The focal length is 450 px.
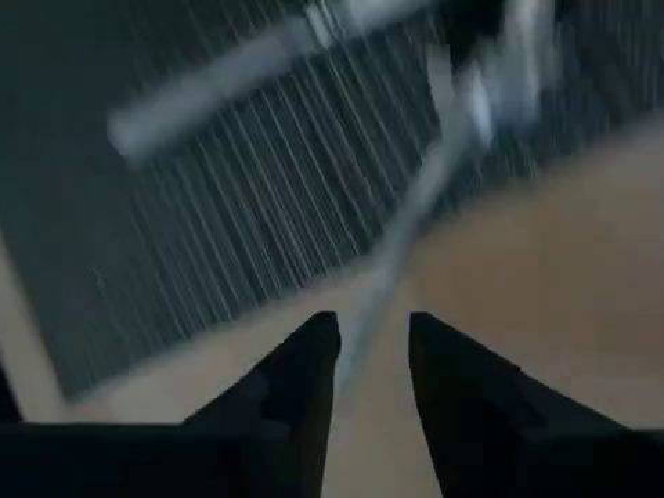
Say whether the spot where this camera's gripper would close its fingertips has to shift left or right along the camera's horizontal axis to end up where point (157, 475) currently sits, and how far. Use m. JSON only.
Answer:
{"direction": "left", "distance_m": 0.023}

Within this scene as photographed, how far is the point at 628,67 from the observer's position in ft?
0.424

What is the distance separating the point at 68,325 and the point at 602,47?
0.261 meters

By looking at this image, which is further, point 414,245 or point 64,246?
point 64,246

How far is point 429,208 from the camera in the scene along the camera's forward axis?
15.5 centimetres

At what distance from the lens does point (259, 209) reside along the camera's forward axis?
7.14 inches

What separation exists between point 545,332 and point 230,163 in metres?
0.134

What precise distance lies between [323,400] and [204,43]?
0.170 metres

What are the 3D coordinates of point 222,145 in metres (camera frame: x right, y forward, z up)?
(-0.046, 0.187, 0.043)

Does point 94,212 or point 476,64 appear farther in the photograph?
point 94,212

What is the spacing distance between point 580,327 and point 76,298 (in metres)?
0.228

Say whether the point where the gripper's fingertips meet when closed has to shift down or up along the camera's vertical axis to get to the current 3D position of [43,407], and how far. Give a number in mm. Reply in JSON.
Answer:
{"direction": "down", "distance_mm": 69}

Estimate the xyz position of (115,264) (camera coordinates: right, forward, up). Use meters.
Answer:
(-0.106, 0.217, -0.008)

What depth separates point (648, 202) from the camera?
13.1cm

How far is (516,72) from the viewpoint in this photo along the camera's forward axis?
141 mm

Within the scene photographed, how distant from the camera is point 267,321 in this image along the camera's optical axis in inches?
7.25

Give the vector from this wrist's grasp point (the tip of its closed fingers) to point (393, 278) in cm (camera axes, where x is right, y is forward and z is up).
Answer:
(1.2, 5.3, 0.8)

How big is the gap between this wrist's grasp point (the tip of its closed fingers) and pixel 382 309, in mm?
56

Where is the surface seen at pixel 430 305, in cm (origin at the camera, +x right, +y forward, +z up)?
(3.5, 15.7, -2.0)

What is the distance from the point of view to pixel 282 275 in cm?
17.9

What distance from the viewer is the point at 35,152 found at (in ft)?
0.775

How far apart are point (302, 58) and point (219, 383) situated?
14.0 cm

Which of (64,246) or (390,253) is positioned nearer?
(390,253)

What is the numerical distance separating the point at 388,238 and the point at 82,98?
170 mm

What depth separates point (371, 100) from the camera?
0.161 meters
